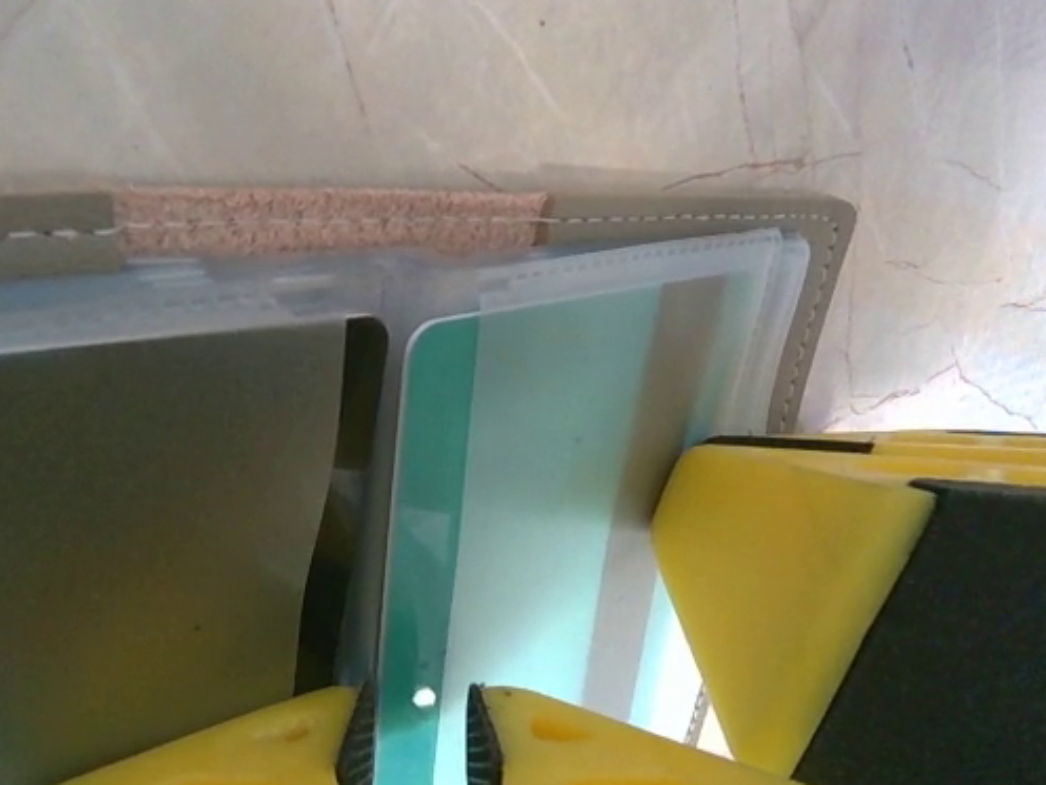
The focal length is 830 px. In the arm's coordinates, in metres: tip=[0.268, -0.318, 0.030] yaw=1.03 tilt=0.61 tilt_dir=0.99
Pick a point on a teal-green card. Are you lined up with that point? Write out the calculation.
Teal-green card: at (552, 455)
Going straight down, the gripper lands at: (411, 718)
Offset right in the image: about 0.019 m
Offset up in the image: about 0.028 m
Image right, in the arm's axes = (cos(yaw), sin(yaw)) = (cos(1.03), sin(1.03)) = (0.515, 0.857)
Image up, in the arm's axes = (-sin(yaw), cos(yaw)) = (-0.857, 0.515)
Move = offset right * image right + offset up * image up = 0.019 * (0.515, 0.857) + 0.028 * (-0.857, 0.515) = (-0.014, 0.031) m
New position = tip + move = (0.268, -0.318) + (-0.014, 0.031) = (0.254, -0.287) m
Length of the move = sqrt((-0.014)^2 + 0.031^2) = 0.034 m
Lined up (within 0.02 m)? 0.034 >= 0.02, so no
